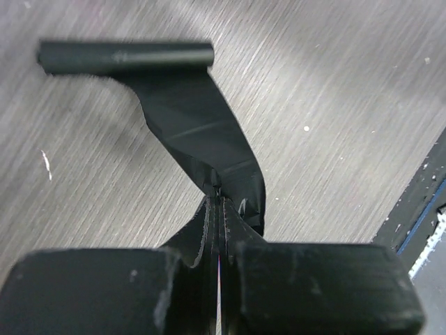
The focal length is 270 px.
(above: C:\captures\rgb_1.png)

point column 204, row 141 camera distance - 17.2cm
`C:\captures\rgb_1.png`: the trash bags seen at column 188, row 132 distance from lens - 17.8cm
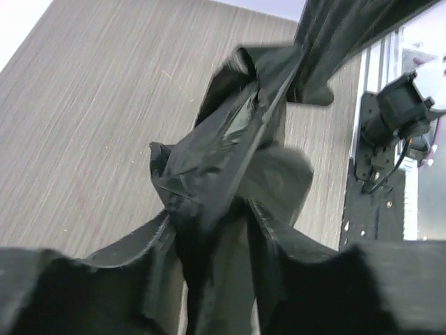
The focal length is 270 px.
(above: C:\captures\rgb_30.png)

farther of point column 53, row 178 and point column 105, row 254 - point column 53, row 178
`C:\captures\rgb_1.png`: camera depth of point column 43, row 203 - 21.7cm
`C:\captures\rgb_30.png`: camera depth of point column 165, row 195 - 11.9cm
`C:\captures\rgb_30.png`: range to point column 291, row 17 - 63.5cm
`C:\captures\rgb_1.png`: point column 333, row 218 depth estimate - 33.3cm
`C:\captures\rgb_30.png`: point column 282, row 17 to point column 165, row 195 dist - 65.3cm
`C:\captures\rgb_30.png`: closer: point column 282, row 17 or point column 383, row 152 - point column 383, row 152
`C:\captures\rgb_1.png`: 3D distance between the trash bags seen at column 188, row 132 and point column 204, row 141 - 1.4cm
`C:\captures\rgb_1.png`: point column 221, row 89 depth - 24.7cm
